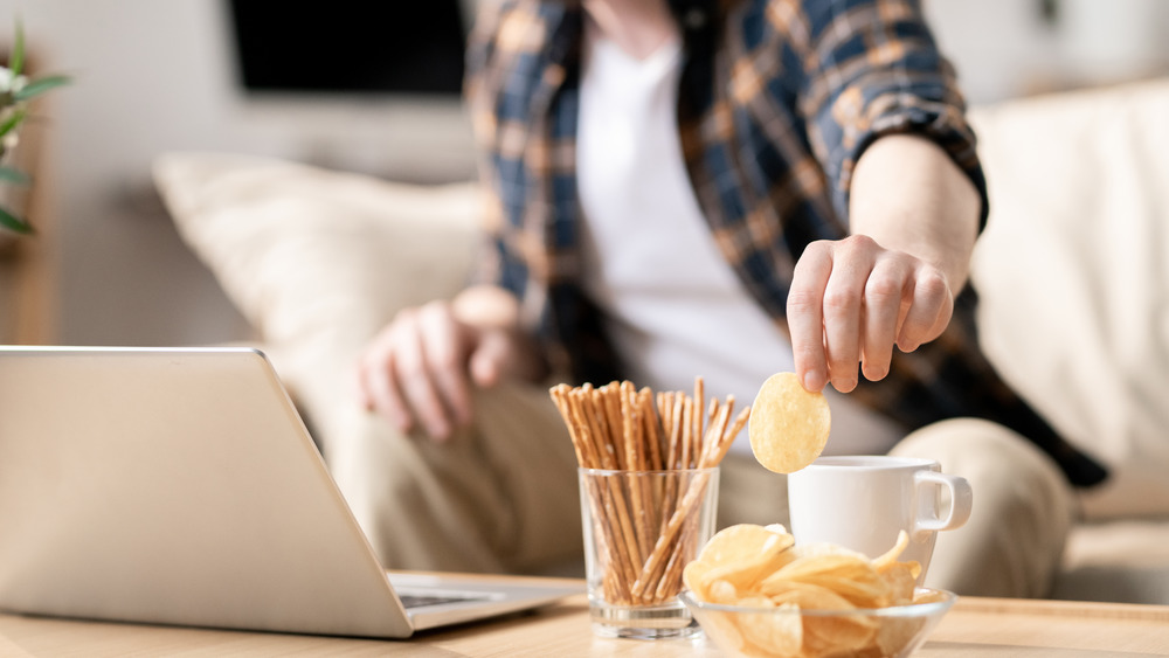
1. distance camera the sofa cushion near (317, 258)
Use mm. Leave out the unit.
2097
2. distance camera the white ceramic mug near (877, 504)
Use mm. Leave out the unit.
1002
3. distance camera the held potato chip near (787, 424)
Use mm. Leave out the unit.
957
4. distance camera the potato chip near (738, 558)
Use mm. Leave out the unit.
916
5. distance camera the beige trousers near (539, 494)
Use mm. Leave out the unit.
1774
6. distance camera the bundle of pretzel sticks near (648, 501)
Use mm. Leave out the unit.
1031
